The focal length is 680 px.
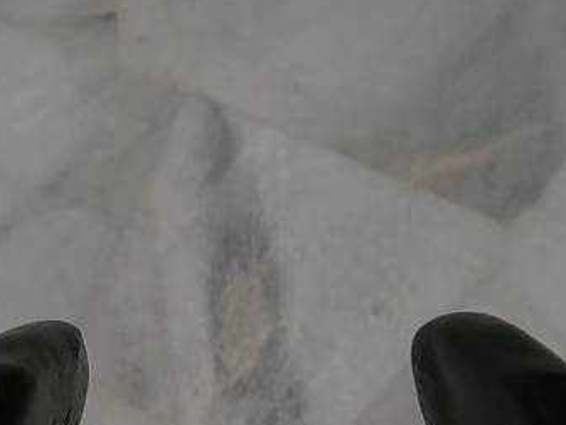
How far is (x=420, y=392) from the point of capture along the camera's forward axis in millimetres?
104

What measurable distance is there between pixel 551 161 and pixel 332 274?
251 millimetres

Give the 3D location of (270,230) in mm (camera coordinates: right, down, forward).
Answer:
(-14, 19, 689)

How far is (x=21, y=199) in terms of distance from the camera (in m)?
0.676

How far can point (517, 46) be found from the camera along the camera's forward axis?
2.543 ft

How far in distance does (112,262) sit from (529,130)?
1.464ft

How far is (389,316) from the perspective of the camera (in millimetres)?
678

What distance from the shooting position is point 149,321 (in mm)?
656

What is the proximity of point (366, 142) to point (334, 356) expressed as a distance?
0.221 metres

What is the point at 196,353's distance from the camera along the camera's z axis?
653 mm

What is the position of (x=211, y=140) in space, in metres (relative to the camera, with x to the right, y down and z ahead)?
(-0.075, -0.073, 0.708)

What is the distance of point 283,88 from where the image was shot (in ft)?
2.393

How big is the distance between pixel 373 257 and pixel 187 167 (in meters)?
0.207

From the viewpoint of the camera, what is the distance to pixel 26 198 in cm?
67.6

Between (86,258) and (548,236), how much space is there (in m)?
0.461

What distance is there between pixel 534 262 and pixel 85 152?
18.35 inches

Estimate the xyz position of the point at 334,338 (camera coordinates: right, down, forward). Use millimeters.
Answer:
(49, 123, 668)

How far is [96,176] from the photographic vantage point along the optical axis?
68.8cm
